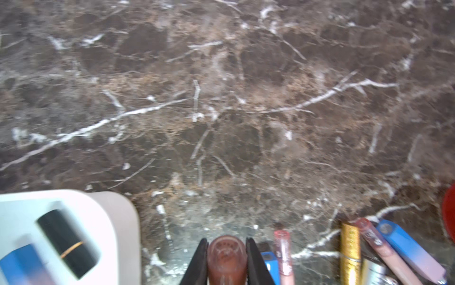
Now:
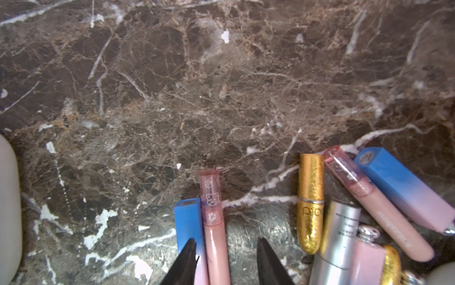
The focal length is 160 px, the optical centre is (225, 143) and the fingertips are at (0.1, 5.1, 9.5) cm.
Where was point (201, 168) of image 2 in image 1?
[272, 229]
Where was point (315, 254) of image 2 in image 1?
out of view
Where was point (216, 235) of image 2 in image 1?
[291, 282]
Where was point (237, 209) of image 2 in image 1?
[297, 260]
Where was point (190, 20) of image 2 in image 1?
[265, 121]
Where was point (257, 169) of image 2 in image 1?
[311, 231]
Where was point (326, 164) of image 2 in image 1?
[360, 231]
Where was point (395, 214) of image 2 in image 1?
[407, 270]
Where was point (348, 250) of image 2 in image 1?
out of view
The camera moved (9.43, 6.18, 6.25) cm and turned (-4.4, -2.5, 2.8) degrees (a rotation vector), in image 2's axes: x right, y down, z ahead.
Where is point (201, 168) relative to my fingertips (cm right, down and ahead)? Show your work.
Same point in image 1: (272, 229)
Lens distortion: small
With the camera's turn undone = (272, 229) rotated by (4.4, 2.5, -2.8) degrees = (282, 212)
Shift in x = 282 - 201 = 81 px
Pixels from centre = 282 - 225 = 57 px
Depth = (focal length * move right - pixels from centre * move ahead) / shift = (160 * 9.43 - 57 * 6.25) / 81 = (1508.8 - 356.25) / 81 = 1152.55 / 81 = 14.2 cm
Right of the camera = (x - centre x) * depth / focal length = (201 - 225) * 14.2 / 160 = -2.1 cm
Down from the camera = (y - centre y) * depth / focal length = (168 - 143) * 14.2 / 160 = 2.2 cm
From the fingertips = (right, down, depth) - fingertips = (-2.1, 2.2, 14.2) - (0.1, 5.1, 9.5) = (-2.2, -2.9, 4.7) cm
Is that point where the fingertips would close? no
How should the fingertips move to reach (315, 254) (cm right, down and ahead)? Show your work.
Same point in image 1: out of view, so can't triangulate
Estimated depth ≈ 13.4 cm
Right of the camera ≈ 7.5 cm
Down from the camera ≈ 8.7 cm
From the fingertips = (right, down, depth) - fingertips = (7.5, 8.7, 13.4) - (0.1, 5.1, 9.5) = (7.4, 3.6, 3.9) cm
Is that point where the fingertips would close? no
